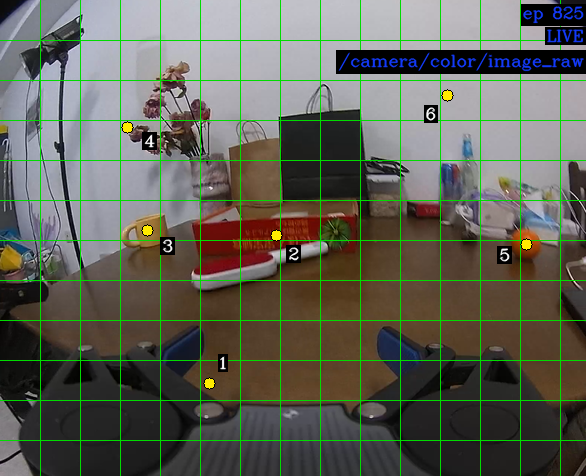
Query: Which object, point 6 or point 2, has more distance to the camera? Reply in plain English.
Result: Point 6 is more distant.
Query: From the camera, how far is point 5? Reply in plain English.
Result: 0.372 m or so.
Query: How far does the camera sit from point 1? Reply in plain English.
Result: 0.204 m from the camera.
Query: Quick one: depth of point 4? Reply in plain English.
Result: 1.072 m or so.
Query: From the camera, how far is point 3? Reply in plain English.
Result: I'd estimate 0.684 m.
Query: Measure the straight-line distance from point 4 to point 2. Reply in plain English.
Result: They're about 1.070 m apart.
